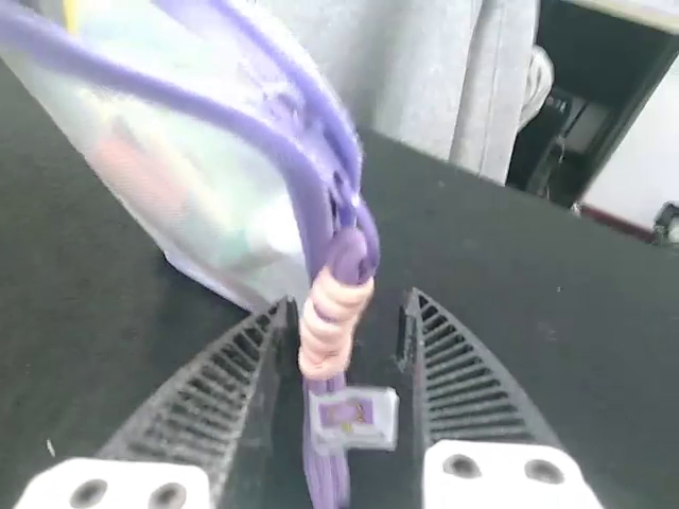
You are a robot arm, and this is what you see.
In this image, the depth of the point at (432,23) is roughly 55 centimetres.
Of the point at (649,392) and the point at (507,411), the camera is farther from the point at (649,392).
In this image, the depth of the point at (445,251) is roughly 37 centimetres.
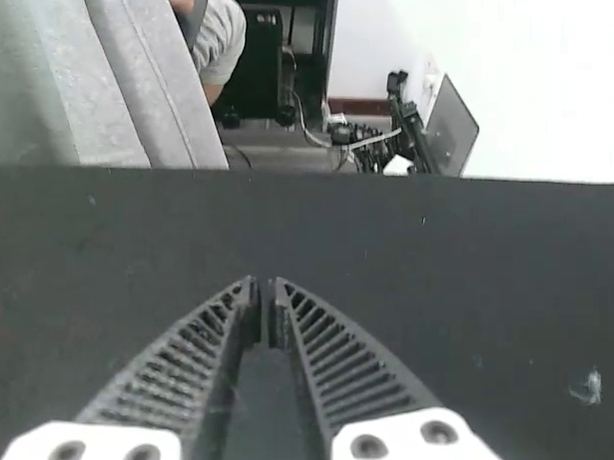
In this image, the depth of the point at (584,329) is roughly 26 centimetres.
In this image, the depth of the point at (451,224) is roughly 32 centimetres.
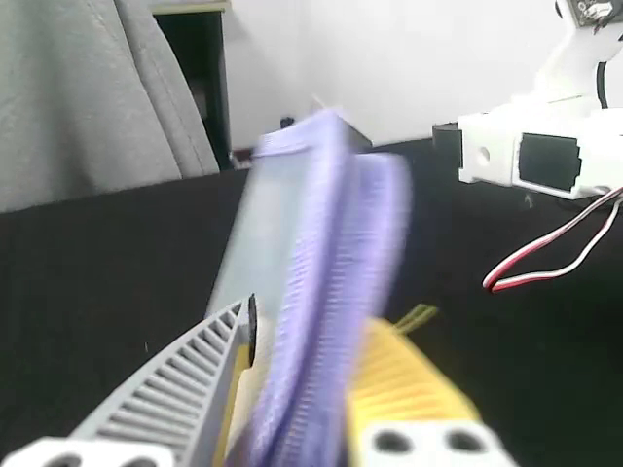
In this image, the depth of the point at (428,167) is roughly 55 centimetres.
In this image, the depth of the point at (329,90) is roughly 170 centimetres.
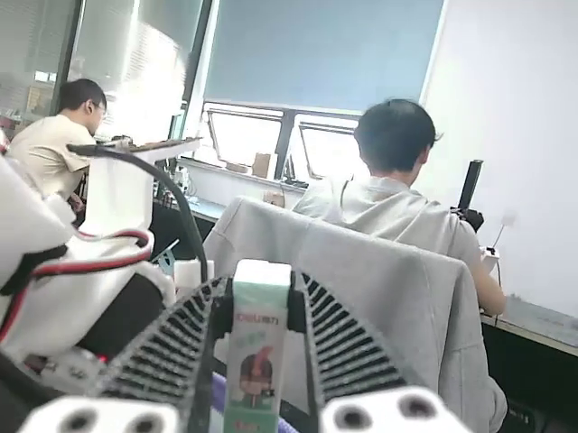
In this image, the depth of the point at (296,184) is roughly 242 centimetres.
In this image, the depth of the point at (312,93) is roughly 259 centimetres.
